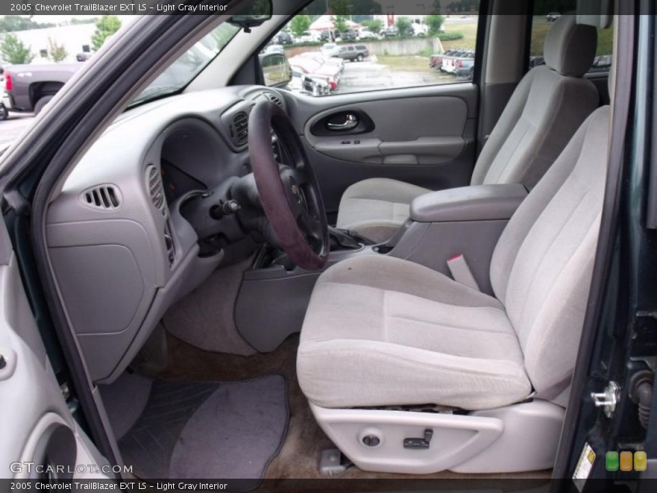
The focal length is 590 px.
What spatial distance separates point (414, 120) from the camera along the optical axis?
10.4ft

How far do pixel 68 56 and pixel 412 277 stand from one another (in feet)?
3.74

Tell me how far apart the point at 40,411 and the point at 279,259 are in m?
1.30

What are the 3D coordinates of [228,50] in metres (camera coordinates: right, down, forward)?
(-0.49, -0.97, 2.91)

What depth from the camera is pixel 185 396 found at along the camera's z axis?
204 cm

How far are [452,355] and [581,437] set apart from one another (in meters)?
0.33

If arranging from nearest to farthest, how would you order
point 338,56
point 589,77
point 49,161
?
point 49,161, point 589,77, point 338,56

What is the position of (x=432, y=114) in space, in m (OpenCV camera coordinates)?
(0.55, -0.70, 3.15)

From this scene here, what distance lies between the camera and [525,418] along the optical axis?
1.38m

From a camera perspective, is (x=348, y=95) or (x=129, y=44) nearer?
(x=129, y=44)

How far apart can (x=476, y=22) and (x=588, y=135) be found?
1.60 meters

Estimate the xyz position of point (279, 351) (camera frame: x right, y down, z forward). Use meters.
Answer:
(-0.18, 0.39, 2.17)

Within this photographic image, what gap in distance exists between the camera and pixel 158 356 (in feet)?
7.07

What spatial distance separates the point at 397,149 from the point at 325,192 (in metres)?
0.45

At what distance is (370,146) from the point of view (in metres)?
3.19

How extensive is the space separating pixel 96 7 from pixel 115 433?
4.14ft

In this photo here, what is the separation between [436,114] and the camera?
3.15 metres

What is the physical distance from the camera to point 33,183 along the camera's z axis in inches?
49.0

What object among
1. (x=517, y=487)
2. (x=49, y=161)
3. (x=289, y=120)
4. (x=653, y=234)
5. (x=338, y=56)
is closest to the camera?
(x=653, y=234)

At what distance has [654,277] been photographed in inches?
41.5

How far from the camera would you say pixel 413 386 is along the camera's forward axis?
135cm

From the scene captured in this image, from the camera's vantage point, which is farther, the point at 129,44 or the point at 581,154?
the point at 581,154

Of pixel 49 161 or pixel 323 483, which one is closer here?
pixel 49 161
